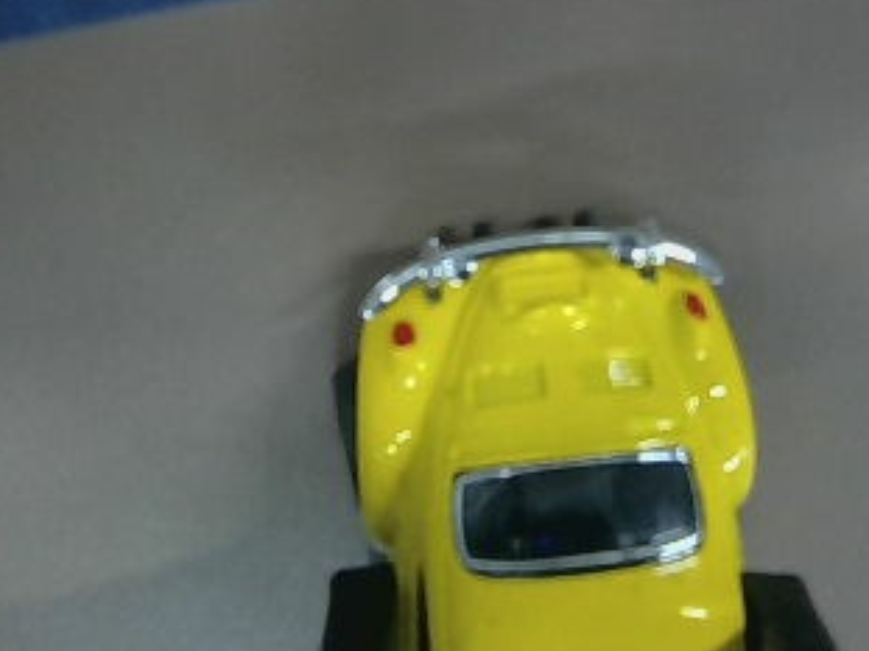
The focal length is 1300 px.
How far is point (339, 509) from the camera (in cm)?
17.4
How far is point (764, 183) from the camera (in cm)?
16.3
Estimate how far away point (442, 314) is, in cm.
14.9
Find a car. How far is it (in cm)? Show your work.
Location: (551, 431)
Edge pixels: (370, 536), (739, 536)
Apparent span = 739 − 370 = 369 px
Physical span ≈ 4.1 cm
Depth = focal length × physical span ÷ apparent span = 1300 × 4.1 ÷ 369 = 14.4 cm
